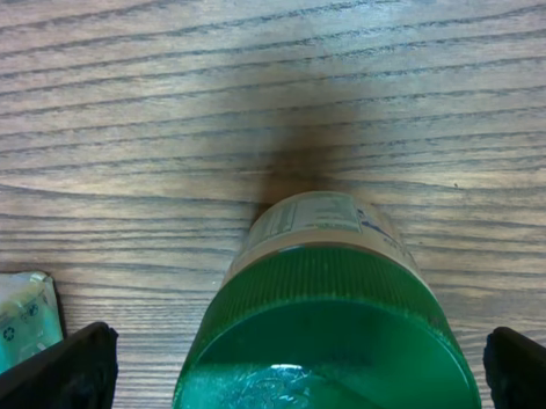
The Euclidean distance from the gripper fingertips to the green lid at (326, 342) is 2.4 centimeters.
